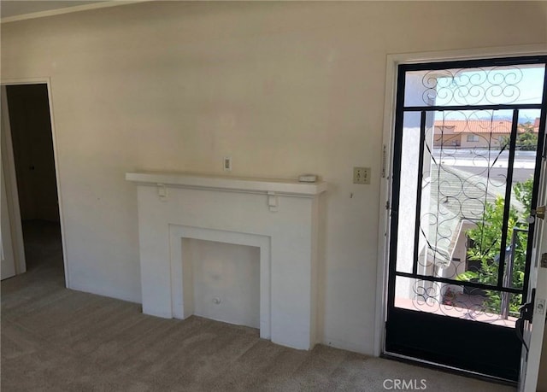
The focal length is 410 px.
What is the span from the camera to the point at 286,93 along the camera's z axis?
2732 mm

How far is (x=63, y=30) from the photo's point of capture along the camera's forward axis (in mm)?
3422

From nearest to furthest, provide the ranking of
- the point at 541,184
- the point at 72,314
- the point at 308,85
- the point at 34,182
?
the point at 541,184
the point at 308,85
the point at 72,314
the point at 34,182

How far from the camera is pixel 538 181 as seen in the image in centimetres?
228

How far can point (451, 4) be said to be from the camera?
2260 mm

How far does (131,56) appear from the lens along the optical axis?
3.22m

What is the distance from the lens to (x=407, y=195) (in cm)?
263

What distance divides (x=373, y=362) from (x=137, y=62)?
2.78m

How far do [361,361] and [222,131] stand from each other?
6.04ft

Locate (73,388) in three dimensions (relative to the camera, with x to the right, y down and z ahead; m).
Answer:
(-1.16, 1.11, 2.39)

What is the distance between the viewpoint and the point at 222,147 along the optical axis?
9.86ft

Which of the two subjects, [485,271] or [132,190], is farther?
[132,190]

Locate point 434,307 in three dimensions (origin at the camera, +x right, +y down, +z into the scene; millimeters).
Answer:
(1042, 724, 2664)

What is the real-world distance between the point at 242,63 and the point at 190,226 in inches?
49.1

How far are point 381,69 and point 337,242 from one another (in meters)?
1.12

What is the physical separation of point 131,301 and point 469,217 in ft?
9.08

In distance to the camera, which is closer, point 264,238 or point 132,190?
point 264,238

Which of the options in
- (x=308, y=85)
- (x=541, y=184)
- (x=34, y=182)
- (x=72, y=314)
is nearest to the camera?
(x=541, y=184)

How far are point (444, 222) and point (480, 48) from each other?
102 centimetres

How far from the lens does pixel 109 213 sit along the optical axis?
356 centimetres

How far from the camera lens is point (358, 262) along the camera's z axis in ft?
8.87

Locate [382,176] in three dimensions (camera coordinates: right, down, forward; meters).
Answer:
(0.67, -0.12, 2.55)
